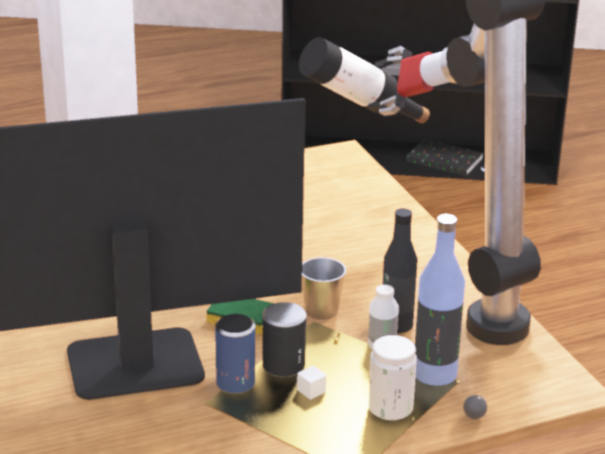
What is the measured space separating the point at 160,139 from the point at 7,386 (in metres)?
0.51

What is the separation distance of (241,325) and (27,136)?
46.3cm

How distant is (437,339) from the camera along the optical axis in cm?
227.0

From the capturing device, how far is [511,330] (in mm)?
2411

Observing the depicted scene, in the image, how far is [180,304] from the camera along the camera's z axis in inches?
91.19

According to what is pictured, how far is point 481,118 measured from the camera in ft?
14.62

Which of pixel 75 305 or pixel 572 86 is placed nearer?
pixel 75 305

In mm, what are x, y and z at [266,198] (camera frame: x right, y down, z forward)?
(-60, -48, 2261)

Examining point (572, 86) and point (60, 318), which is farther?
point (572, 86)

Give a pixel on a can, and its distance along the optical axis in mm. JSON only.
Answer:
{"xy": [234, 354], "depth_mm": 2240}

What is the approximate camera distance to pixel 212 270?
7.547 feet

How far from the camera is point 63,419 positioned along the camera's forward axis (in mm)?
2220

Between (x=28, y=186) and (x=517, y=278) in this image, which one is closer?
(x=28, y=186)

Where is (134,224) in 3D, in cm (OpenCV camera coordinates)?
(-27.1, -0.4, 221.4)

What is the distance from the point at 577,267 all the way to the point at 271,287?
171.4 centimetres

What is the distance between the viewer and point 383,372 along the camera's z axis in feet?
7.15

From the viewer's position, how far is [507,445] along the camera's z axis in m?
3.15

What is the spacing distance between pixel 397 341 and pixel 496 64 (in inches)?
18.87
